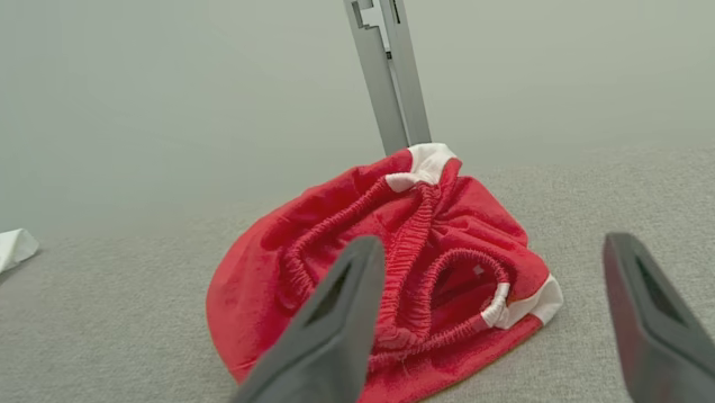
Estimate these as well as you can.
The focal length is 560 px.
[request] For my depth test, please say which of the shorts at (450, 277) and point (314, 346) is the farther object.
[reply] The shorts at (450, 277).
[request] For my depth test, please say which of point (206, 184) and point (168, 297) is the farther object.
[reply] Point (206, 184).
[request] For my depth test, please say which of point (397, 368) and point (72, 200) is the farther object.
[reply] Point (72, 200).
[request] For my depth test, please say which of point (344, 130) and point (559, 312) is the farther object.
[reply] Point (344, 130).
